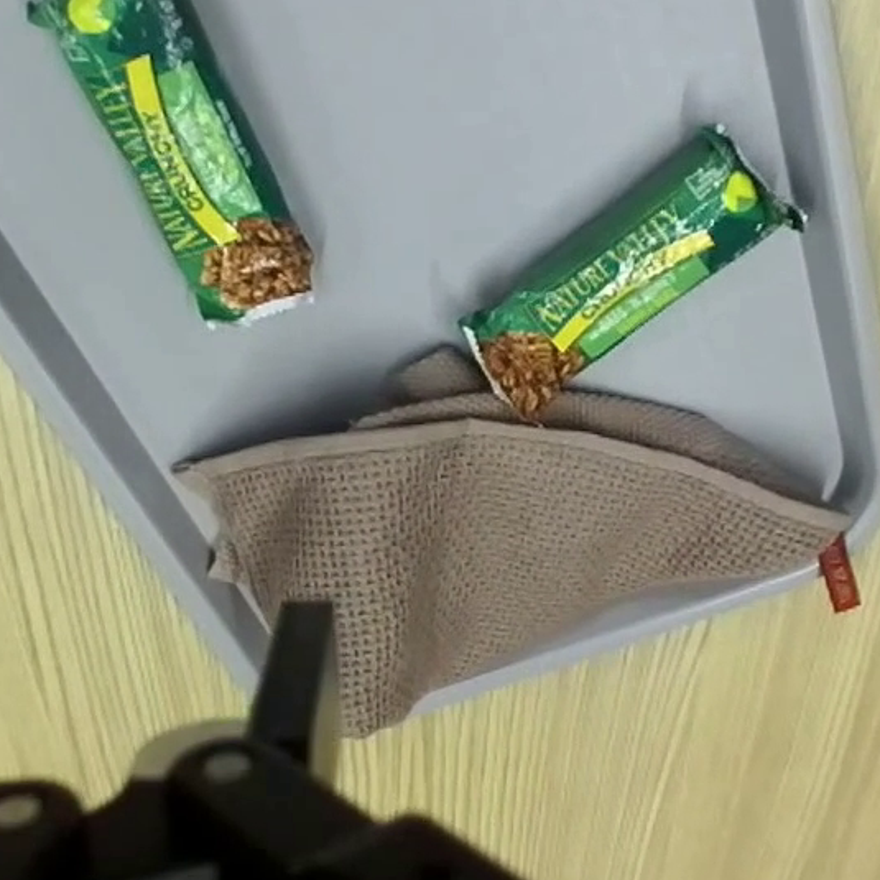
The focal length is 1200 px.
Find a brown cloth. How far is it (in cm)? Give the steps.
Position in the image: (464, 522)
Edges: (254, 601), (713, 423)
Span in the image = sqrt((713 - 254)^2 + (601 - 423)^2) = 492 px
True span: about 20.1 cm
Distance = focal length * true span / span in the image = 1200 * 20.1 / 492 = 49.0 cm
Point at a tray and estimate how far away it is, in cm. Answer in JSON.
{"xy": [471, 64], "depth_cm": 39.9}
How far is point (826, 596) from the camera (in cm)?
57.4
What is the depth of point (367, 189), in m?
0.422
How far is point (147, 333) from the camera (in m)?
0.447
